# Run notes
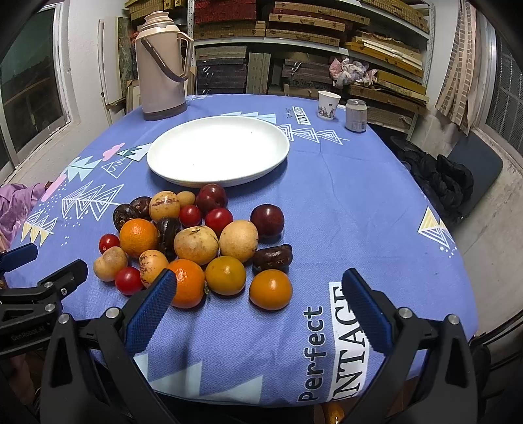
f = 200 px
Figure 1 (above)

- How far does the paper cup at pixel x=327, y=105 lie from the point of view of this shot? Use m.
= 0.524
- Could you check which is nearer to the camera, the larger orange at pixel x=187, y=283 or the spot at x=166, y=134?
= larger orange at pixel x=187, y=283
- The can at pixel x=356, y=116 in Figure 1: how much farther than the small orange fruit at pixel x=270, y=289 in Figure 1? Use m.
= 0.307
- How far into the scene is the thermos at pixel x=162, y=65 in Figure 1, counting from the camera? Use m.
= 0.412
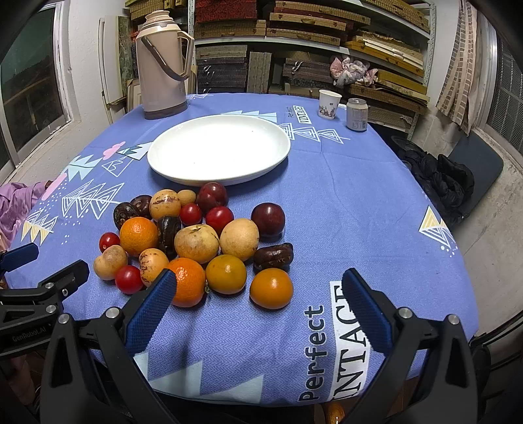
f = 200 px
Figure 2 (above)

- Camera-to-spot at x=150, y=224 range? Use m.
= 0.198
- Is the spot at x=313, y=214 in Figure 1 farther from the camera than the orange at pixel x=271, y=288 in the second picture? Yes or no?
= yes
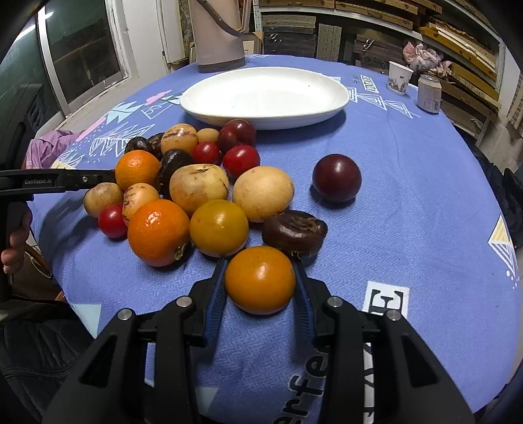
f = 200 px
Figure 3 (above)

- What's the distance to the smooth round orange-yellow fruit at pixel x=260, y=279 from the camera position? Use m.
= 0.092
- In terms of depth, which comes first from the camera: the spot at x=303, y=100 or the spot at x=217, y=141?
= spot at x=217, y=141
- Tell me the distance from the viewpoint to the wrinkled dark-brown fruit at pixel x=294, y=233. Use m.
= 0.109
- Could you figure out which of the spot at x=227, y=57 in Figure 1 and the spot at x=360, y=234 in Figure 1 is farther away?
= spot at x=227, y=57 in Figure 1
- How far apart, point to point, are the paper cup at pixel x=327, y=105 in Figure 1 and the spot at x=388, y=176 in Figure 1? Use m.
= 0.313
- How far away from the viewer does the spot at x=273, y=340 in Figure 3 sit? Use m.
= 0.099
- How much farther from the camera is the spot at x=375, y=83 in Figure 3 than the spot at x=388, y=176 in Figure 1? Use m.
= 0.054
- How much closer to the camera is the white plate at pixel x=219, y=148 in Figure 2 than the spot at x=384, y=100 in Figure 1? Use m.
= 0.742
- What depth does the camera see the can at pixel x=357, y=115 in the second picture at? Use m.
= 0.466
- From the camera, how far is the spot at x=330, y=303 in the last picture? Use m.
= 0.072
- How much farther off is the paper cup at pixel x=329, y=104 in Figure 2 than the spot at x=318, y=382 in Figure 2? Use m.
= 0.397
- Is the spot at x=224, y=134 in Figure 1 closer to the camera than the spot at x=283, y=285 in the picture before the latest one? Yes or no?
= no
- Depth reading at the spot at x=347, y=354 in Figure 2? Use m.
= 0.137
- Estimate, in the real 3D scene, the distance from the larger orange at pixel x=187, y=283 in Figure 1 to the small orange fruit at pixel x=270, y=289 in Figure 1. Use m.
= 0.071
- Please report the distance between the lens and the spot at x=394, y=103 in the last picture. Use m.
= 0.315
